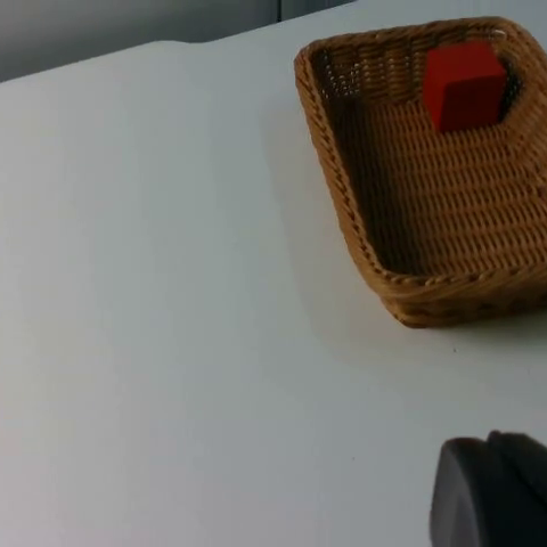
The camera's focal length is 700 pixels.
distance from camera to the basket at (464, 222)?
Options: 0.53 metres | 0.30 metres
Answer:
0.53 metres
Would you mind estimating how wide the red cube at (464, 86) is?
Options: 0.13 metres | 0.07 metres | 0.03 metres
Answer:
0.07 metres
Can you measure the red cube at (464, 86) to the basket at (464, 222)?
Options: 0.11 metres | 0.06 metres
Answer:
0.11 metres
